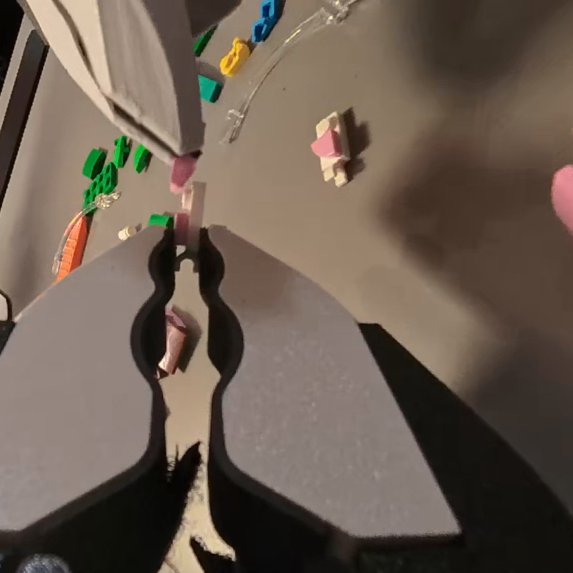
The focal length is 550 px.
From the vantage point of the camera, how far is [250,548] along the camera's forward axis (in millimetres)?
74

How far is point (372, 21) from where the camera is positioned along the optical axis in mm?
161

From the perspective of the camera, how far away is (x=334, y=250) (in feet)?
0.505

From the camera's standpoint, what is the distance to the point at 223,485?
71 mm

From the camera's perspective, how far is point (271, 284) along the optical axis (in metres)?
0.106

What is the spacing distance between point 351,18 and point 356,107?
0.031 m

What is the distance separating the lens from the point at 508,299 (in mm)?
118

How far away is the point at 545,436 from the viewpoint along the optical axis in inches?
4.27

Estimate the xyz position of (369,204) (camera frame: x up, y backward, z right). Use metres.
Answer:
(0.021, -0.148, 0.019)

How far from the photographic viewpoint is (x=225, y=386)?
8.3cm

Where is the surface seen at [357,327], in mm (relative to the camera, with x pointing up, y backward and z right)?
(-7, -99, 11)

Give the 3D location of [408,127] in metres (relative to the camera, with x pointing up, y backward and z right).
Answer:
(0.040, -0.145, 0.028)

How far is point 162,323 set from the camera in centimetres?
10.0
